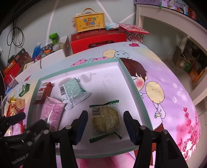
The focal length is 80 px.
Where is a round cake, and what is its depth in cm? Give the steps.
Position in the image: (105, 119)
Endpoints: (92, 120), (119, 119)
Apparent size = √((119 - 92)² + (120 - 119)²) = 27 px
Real size ≈ 4.7 cm
Depth = focal length · real size / apparent size = 80 · 4.7 / 27 = 13.9 cm
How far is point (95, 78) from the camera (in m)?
0.22
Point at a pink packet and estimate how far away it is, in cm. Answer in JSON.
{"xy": [53, 111], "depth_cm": 13.4}
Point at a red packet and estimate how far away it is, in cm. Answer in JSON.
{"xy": [42, 93], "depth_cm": 17.9}
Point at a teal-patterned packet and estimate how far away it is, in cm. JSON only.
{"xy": [72, 90], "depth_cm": 17.0}
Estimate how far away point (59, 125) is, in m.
0.15
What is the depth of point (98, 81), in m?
0.22
